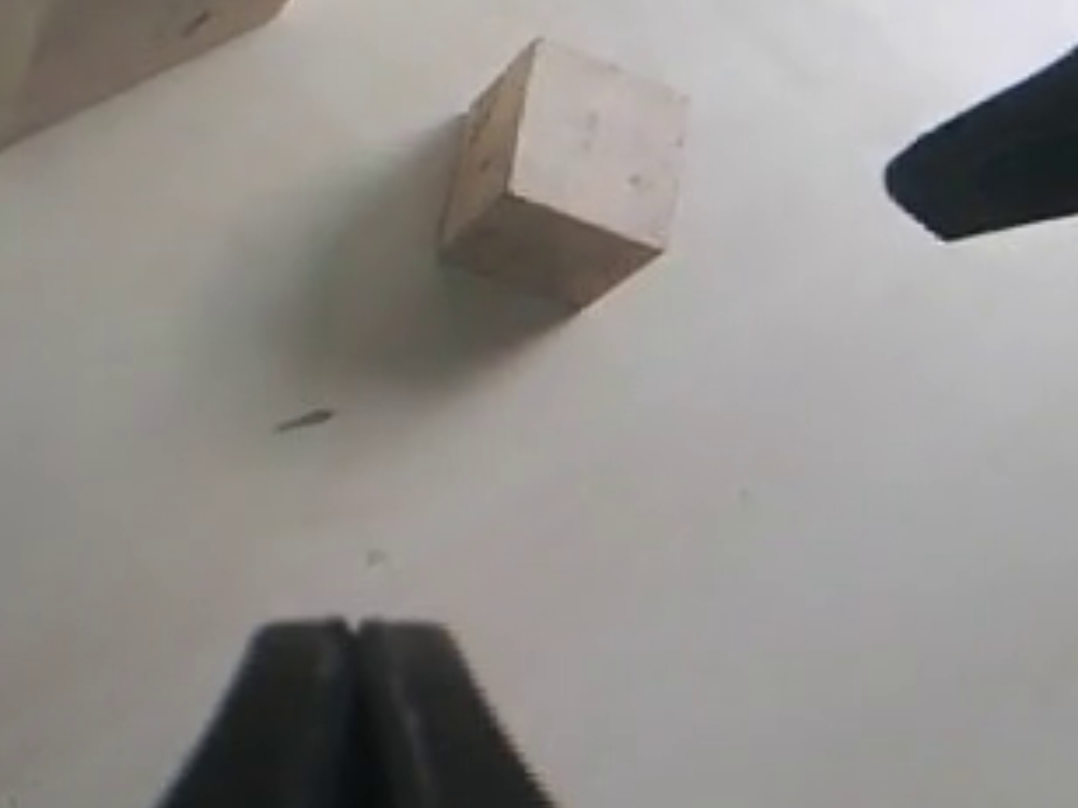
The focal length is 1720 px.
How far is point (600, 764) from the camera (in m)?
0.361
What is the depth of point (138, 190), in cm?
37.2
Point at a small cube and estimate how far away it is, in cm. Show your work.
Location: (572, 159)
Endpoints: (529, 288), (609, 67)
Apparent span = √((609 − 529)² + (288 − 67)²) = 235 px
Actual span ≈ 5.2 cm
Depth = focal length × actual span ÷ apparent span = 1720 × 5.2 ÷ 235 = 38.1 cm
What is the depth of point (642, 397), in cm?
39.6
